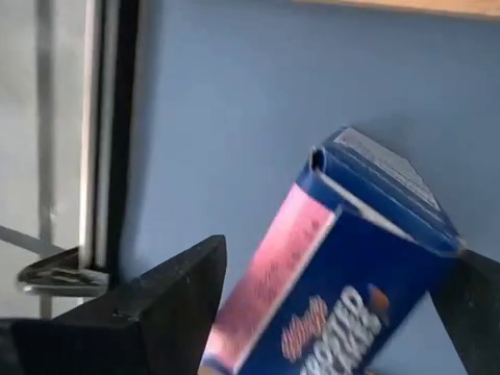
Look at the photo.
Straight-line range from the fingertips to the blue cereal box at pixel (334, 272): 0.033 metres.
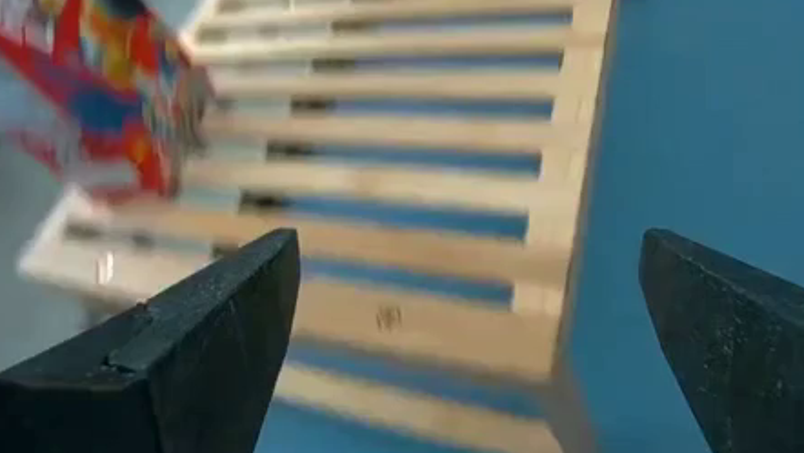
Straight-line range from the fingertips to the red box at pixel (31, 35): 0.192 metres.
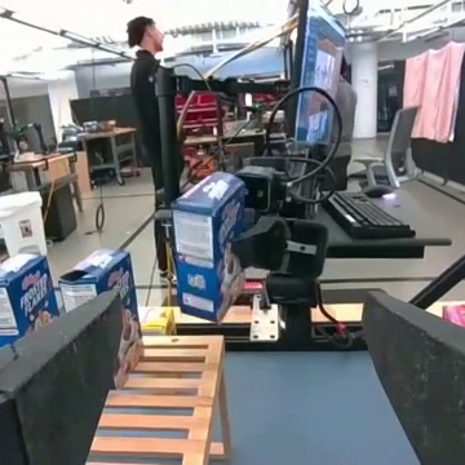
Straight-line range from the fingertips to the held box at pixel (207, 246): 0.283 metres.
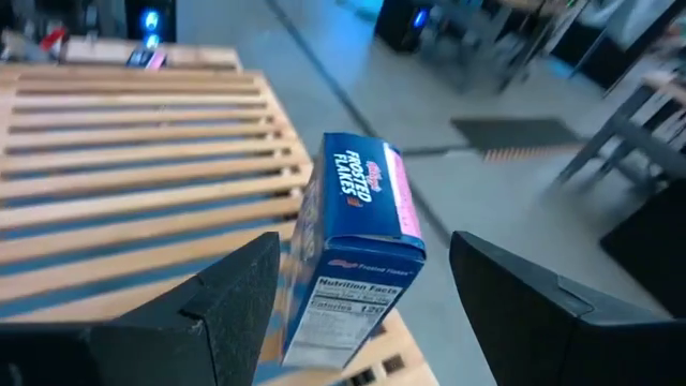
Straight-line range from the fingertips to the box at pixel (356, 241): 0.024 metres.
